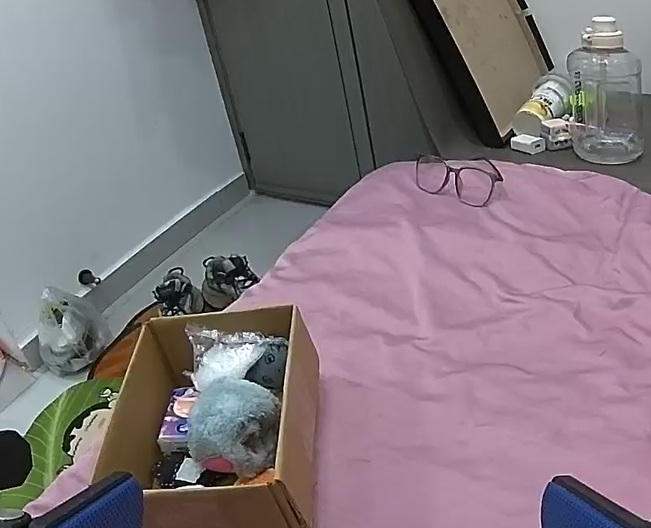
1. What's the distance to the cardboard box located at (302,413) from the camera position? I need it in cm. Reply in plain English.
That's 51.3 centimetres.
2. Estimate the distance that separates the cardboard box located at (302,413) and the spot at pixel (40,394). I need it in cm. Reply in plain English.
That's roughly 118.5 centimetres.
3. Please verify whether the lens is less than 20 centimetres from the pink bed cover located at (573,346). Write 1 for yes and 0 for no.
0
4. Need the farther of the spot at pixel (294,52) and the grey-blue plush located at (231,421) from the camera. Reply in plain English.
The farther one is the spot at pixel (294,52).
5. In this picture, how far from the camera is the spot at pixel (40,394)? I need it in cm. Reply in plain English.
About 144.5 centimetres from the camera.
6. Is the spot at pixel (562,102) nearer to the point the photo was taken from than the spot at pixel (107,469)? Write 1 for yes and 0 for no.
0
